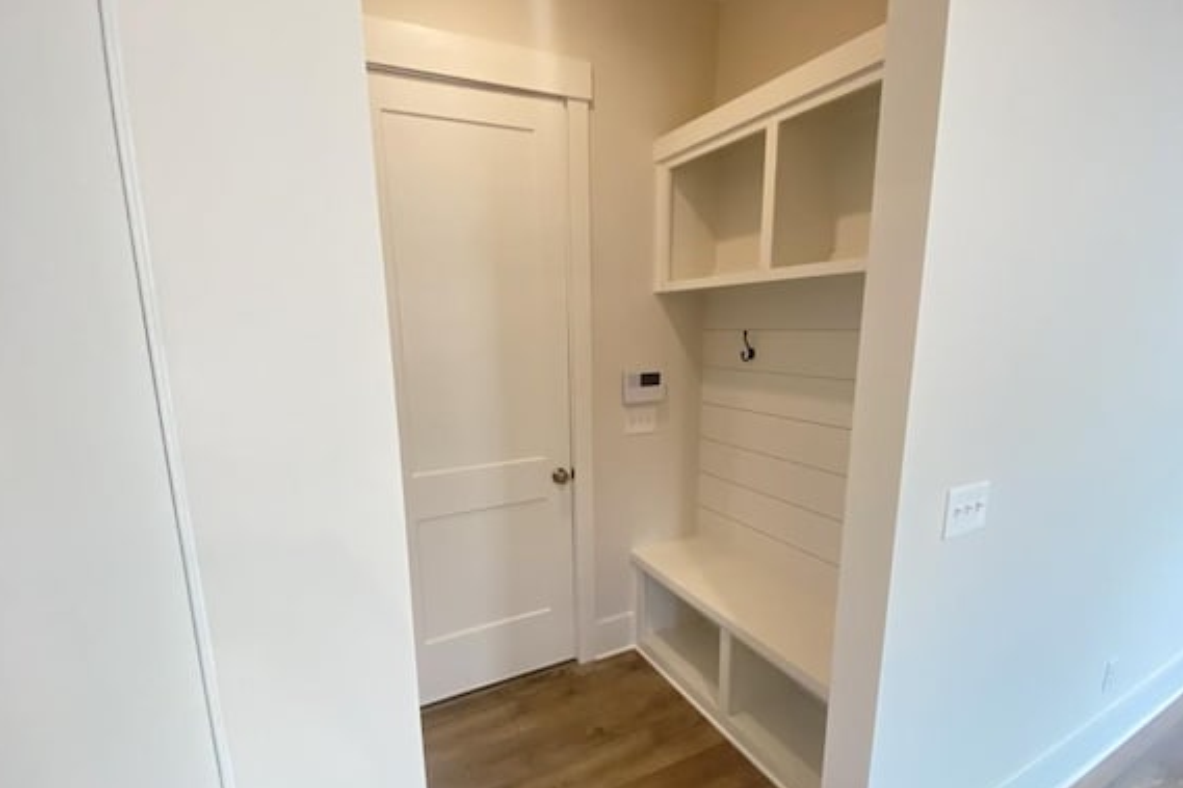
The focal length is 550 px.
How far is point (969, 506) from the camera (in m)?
1.246
